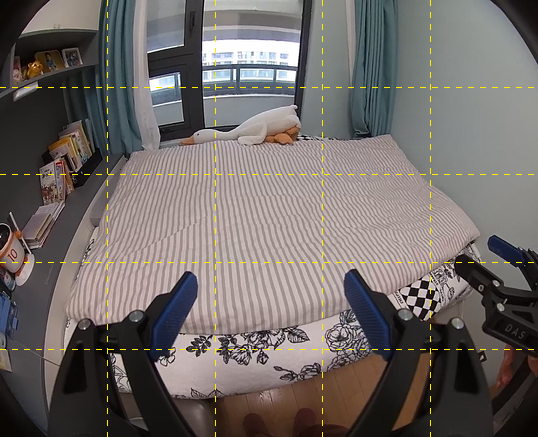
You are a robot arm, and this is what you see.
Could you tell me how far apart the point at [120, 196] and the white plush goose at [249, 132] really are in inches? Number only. 33.0
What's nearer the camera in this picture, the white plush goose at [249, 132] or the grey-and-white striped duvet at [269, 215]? grey-and-white striped duvet
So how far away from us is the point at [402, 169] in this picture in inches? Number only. 43.5
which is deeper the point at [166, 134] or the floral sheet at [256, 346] point at [166, 134]
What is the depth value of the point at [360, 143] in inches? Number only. 50.5
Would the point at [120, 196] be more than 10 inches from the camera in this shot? yes
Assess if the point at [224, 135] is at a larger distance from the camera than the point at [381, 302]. yes
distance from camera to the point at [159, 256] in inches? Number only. 23.0
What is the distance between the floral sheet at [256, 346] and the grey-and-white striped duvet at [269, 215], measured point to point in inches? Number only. 19.0
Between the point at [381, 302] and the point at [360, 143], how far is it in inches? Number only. 56.9
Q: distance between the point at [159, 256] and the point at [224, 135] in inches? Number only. 36.6
